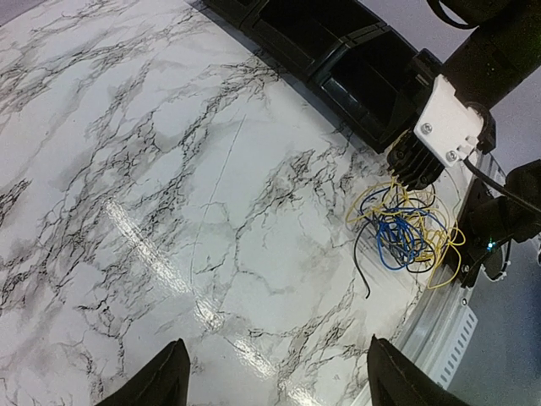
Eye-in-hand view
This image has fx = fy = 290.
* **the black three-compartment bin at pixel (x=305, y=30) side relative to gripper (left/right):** Right
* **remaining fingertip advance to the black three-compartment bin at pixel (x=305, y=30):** 41 centimeters
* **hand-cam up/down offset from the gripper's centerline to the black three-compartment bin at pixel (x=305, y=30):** Up: 18 centimeters
